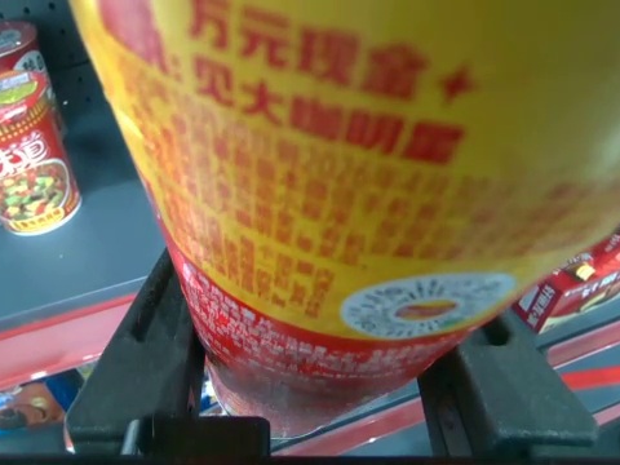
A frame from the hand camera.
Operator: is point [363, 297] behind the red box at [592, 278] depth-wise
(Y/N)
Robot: N
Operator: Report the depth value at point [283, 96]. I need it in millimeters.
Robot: 34 millimeters
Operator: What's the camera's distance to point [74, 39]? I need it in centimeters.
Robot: 43.6 centimeters
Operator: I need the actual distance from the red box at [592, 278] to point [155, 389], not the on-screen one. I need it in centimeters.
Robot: 76.2 centimeters
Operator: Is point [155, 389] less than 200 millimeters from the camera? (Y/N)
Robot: Y
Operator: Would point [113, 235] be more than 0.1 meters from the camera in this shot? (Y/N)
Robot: Y
